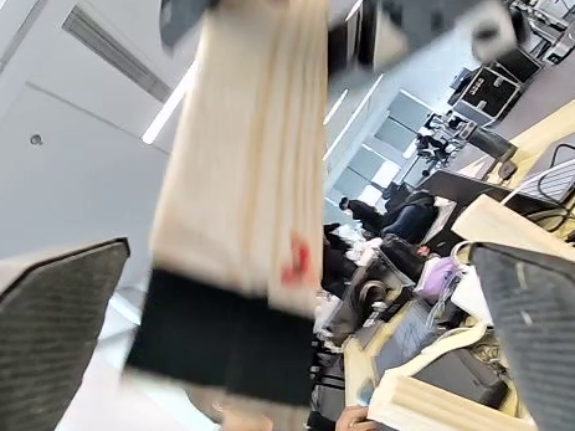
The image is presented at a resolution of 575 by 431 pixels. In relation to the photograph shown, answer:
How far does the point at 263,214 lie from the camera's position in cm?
11.9

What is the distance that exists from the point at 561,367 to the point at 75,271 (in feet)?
0.295

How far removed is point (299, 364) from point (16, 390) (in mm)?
65

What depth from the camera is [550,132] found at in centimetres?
111.8

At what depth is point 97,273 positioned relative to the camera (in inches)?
3.27

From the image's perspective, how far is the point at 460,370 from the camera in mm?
635

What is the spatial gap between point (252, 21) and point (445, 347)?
778 mm

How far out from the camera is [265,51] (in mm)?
145

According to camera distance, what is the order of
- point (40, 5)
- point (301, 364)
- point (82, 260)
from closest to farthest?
point (82, 260) → point (301, 364) → point (40, 5)

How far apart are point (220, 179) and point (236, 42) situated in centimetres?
5.8

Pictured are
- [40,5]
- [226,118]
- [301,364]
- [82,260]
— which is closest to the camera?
[82,260]

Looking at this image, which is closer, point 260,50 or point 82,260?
point 82,260

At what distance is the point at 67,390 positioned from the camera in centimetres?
7.0

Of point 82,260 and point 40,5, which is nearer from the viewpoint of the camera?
point 82,260

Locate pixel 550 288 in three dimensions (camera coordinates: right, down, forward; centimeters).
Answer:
(4.6, 1.3, 6.4)

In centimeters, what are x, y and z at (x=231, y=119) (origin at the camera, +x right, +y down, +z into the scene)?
(-1.9, -3.2, 13.0)

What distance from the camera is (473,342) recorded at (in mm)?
672

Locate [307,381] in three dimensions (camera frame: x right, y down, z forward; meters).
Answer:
(0.005, 0.046, 0.101)

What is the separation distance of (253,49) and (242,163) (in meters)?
0.049

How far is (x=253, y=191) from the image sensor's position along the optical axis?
0.121 meters

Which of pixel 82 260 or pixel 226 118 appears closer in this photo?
pixel 82 260

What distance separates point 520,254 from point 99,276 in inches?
3.51

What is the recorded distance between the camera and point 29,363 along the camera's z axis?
0.197 ft
